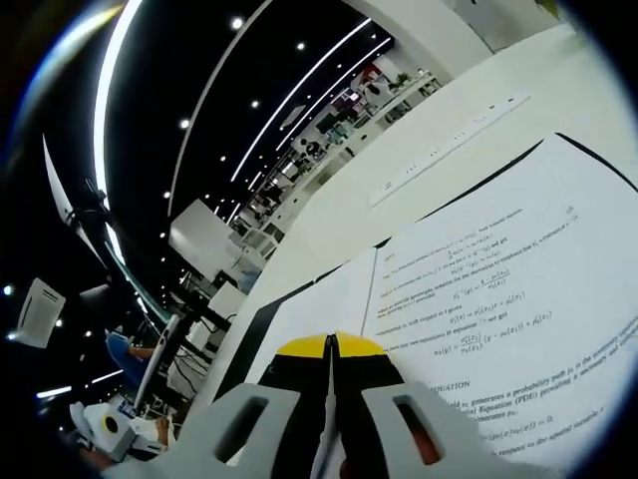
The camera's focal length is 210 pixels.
### What depth would a depth sensor at the camera report for the printed page near <497, 290>?
About 0.072 m.

### Estimate the distance between the camera and the spot at pixel <389, 272>.
About 0.153 m.

### What's the straight distance from the printed page near <497, 290> over to the spot at pixel <367, 284>?
About 0.105 m.

### What is the distance between the camera and the spot at pixel <457, 141>?
About 0.214 m.

### What's the depth of the spot at pixel <306, 246> in this frame?
About 0.433 m.

### Between the spot at pixel <401, 134> and the spot at pixel <313, 288>, which is further from where the shot was taken?
The spot at pixel <401, 134>.

### Compute the norm of the vector from the spot at pixel <389, 272> to the spot at pixel <306, 246>.
About 0.294 m.

### Please estimate how far the spot at pixel <457, 141> lies from the spot at pixel <401, 134>.
About 0.326 m.

